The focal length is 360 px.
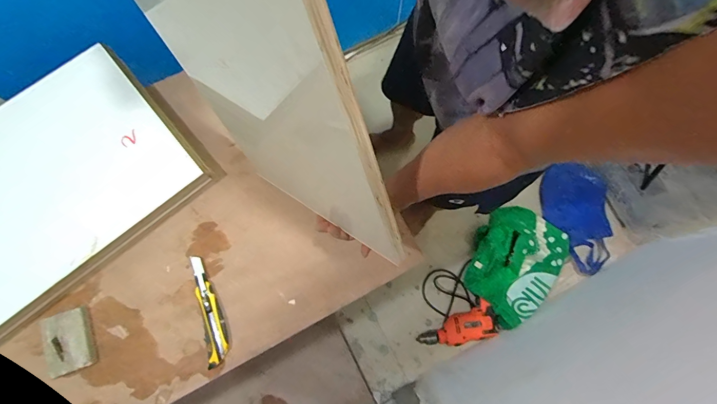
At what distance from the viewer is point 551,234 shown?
3.741 feet

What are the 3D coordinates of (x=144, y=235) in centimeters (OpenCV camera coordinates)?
(-42.3, 6.7, 72.1)

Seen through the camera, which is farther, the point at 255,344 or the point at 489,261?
the point at 489,261

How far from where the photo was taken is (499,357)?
3.173ft

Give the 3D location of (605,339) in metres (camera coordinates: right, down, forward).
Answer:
(0.536, 0.298, 0.792)

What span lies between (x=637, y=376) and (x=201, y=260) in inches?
31.62

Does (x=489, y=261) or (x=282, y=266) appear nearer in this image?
(x=282, y=266)

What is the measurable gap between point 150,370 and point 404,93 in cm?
73.7

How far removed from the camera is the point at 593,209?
1247 millimetres

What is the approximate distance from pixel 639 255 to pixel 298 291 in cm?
103.4

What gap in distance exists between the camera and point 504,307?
1.114m

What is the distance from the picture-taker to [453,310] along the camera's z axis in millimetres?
1166

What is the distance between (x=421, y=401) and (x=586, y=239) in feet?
2.575

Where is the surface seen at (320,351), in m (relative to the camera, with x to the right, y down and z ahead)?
(-0.122, 0.473, 1.154)

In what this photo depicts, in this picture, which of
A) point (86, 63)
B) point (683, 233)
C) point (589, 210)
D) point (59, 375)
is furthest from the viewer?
point (589, 210)

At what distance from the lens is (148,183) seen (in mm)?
663

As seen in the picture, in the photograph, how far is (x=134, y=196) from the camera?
2.150 ft

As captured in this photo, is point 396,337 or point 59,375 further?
point 396,337

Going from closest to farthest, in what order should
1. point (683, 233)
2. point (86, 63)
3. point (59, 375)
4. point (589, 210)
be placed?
point (59, 375) < point (86, 63) < point (683, 233) < point (589, 210)

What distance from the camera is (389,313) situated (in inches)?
46.93

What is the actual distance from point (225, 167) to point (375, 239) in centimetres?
35.1

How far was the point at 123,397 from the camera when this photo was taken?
65.7 centimetres

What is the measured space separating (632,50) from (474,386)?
0.872m
